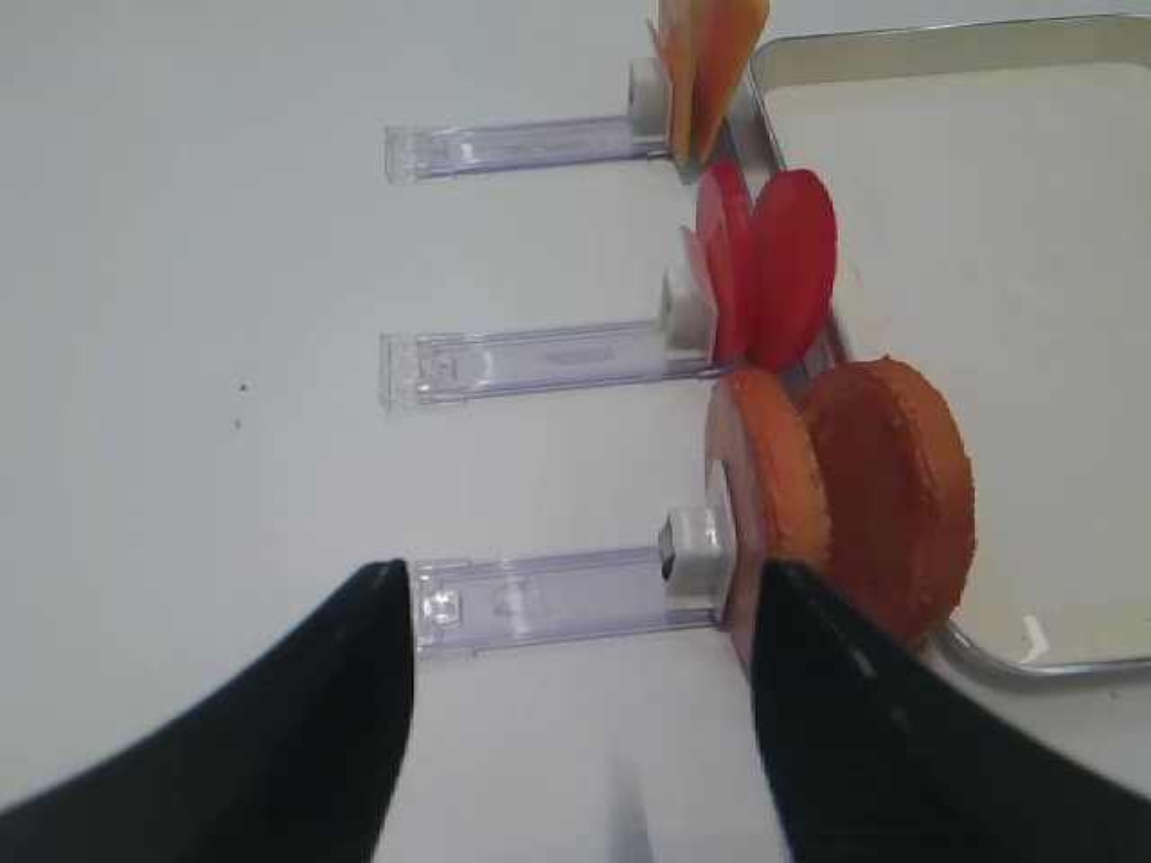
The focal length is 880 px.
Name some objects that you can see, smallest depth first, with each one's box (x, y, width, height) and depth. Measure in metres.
- brown round disc: [705, 369, 126, 296], 0.256 m
- brown round disc: [799, 358, 176, 289], 0.265 m
- clear plastic rail: [412, 547, 304, 111], 0.330 m
- red round disc: [696, 160, 58, 205], 0.341 m
- red round disc: [748, 169, 90, 203], 0.343 m
- clear plastic rail: [379, 320, 344, 94], 0.395 m
- white tray: [752, 16, 399, 658], 0.453 m
- clear plastic rail: [385, 115, 284, 68], 0.485 m

